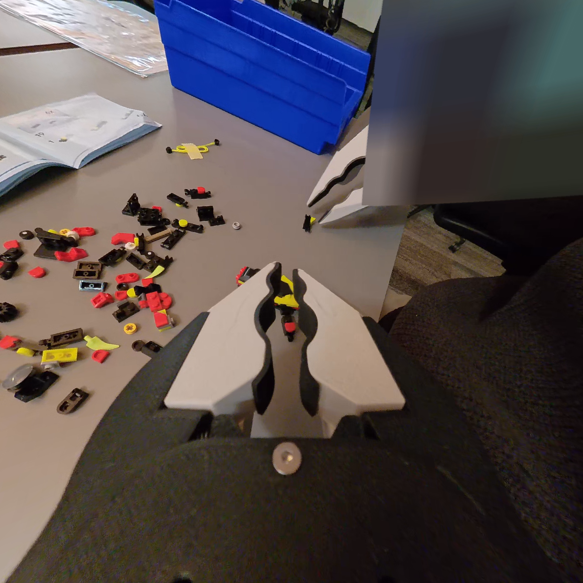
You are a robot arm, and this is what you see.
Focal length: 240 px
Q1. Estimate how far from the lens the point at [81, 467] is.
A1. 5.5 centimeters

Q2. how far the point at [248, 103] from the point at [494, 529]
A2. 47.8 centimeters

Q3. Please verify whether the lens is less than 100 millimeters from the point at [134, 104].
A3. no

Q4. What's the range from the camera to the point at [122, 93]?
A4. 34.9 centimeters

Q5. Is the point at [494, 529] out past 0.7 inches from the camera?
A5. yes

